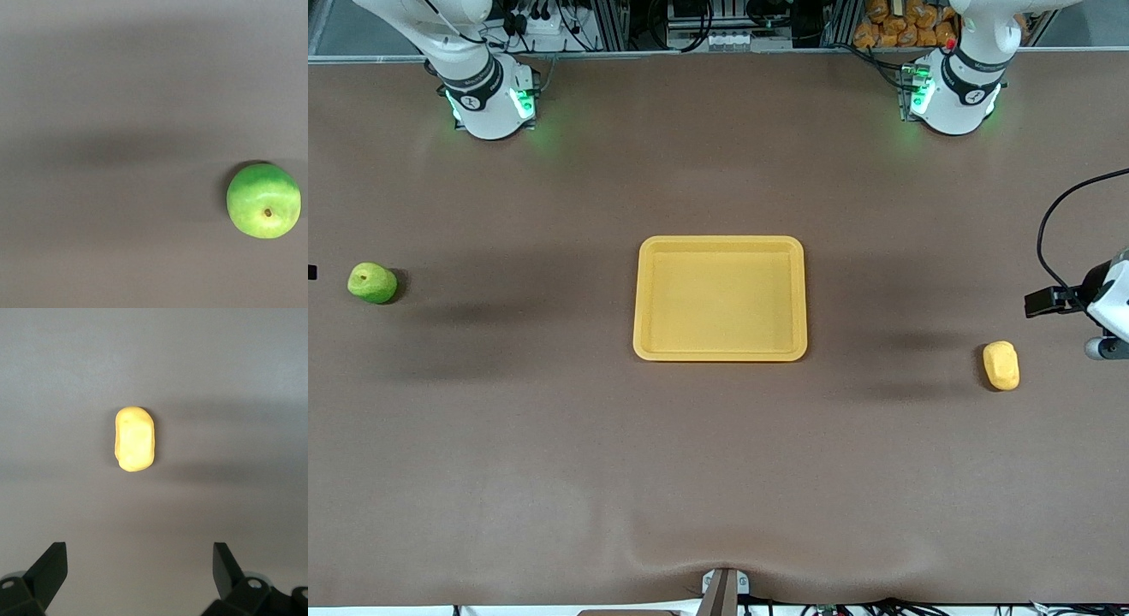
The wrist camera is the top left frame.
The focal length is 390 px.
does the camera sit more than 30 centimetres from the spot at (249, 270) Yes.
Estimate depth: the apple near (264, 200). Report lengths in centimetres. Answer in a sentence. The apple near (264, 200) is at a depth of 40.1 centimetres.
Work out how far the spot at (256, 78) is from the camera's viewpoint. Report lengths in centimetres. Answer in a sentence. From where the picture was taken, the spot at (256, 78) is about 41.3 centimetres away.
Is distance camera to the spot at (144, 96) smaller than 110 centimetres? Yes.
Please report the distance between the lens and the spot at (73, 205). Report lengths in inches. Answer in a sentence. From where the picture was taken, the spot at (73, 205) is about 19.9 inches away.
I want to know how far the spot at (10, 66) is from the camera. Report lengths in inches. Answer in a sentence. Seen from the camera, the spot at (10, 66) lies at a depth of 17.5 inches.
